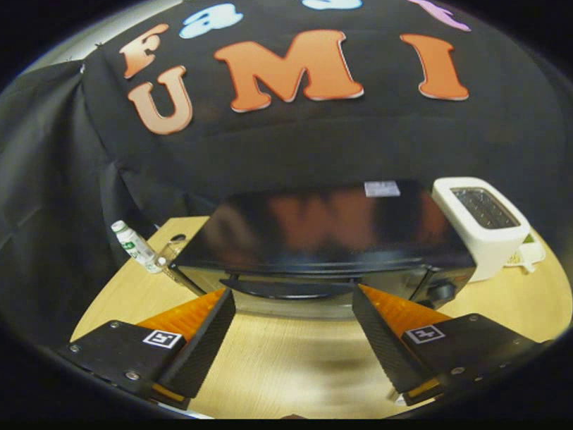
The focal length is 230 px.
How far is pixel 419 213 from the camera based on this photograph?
0.30 metres

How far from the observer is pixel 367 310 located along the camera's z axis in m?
0.12

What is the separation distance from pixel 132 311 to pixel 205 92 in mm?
813

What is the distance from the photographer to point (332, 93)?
579 millimetres

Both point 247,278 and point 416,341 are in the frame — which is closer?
point 416,341

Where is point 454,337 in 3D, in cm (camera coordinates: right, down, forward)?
(6.8, 5.8, 6.2)

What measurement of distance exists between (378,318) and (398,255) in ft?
0.53

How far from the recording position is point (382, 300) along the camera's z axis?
0.12 meters

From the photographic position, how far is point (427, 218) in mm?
282

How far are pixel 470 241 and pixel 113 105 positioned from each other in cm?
138.8

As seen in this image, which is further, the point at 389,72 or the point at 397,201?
the point at 389,72

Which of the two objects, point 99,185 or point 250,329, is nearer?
point 250,329

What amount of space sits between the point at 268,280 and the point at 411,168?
633 mm

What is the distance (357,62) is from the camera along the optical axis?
501mm

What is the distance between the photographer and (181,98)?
69.4 cm

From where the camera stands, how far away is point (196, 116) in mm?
732

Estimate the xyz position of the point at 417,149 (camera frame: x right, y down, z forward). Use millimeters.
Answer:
(407, -233, 610)

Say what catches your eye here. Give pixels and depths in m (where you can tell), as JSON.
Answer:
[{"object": "pale wooden table", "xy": [286, 372], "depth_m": 0.282}, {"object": "white slot toaster", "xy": [487, 221]}, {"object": "green label", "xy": [137, 246], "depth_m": 0.535}]
